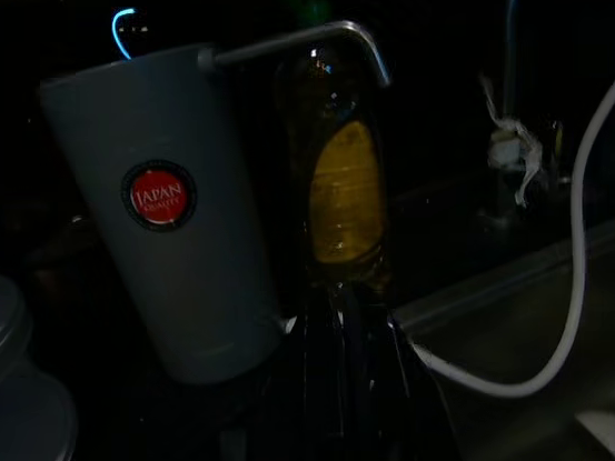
How much is the distance from point <150, 154> to point <179, 333>? I need it in mm. Use a full sentence. Answer: As the crow flies, point <150, 154> to point <179, 333> is 137 millimetres.
Depth comparison between point <141, 278> and point <38, 273>: which is farther? Use a full sentence. Answer: From the camera's viewpoint, the farther of point <141, 278> and point <38, 273> is point <38, 273>.
What's the additional depth of point <358, 140> compared with point <179, 333>? I need it in mm. Use a full sentence. Answer: With point <179, 333> set to zero depth, point <358, 140> sits at 71 millimetres.
What's the depth to point <503, 317>? I need it in mm. Use a full sentence. Answer: Seen from the camera, point <503, 317> lies at a depth of 460 millimetres.
I need the actual distance from point <38, 273> to point <503, 317>, not the on-screen one. I need it in mm. Tell me briefly. Answer: Straight-line distance, point <38, 273> to point <503, 317>: 462 millimetres.
Range to point <265, 247>? I need it in mm. Use a full sentence. Answer: Measured from the camera, point <265, 247> is 353 millimetres away.
